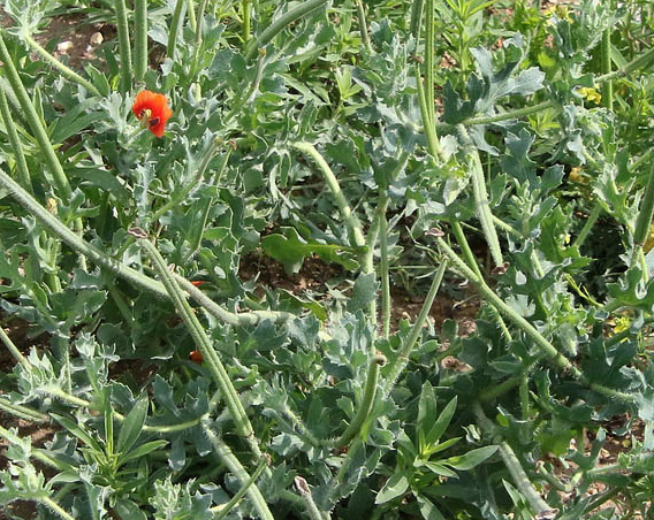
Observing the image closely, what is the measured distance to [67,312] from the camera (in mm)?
2065

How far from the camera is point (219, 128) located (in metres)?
2.14

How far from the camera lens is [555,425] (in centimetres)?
203

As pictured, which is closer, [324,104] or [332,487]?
[332,487]

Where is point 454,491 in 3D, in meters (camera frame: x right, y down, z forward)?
(0.20, 0.36, 2.07)

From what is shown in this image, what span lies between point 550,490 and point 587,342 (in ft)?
0.85

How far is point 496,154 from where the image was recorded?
2.18 metres

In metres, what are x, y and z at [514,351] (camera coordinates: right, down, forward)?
(0.29, 0.14, 2.02)

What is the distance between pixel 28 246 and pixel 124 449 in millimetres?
392

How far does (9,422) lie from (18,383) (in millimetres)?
428

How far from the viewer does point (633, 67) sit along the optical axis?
2.34m

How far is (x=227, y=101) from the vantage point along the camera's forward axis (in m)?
2.28

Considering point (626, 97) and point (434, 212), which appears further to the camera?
point (626, 97)

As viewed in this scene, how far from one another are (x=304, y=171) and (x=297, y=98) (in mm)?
166

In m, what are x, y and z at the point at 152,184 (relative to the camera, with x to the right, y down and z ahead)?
(-0.29, -0.13, 2.13)

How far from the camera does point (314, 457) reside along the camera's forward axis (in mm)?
1947

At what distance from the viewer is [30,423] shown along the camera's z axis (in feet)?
7.82

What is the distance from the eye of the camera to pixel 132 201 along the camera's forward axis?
6.99 feet

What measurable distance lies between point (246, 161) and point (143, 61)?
28cm

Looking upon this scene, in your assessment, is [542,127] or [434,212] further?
[542,127]

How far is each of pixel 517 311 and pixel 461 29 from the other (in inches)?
33.4
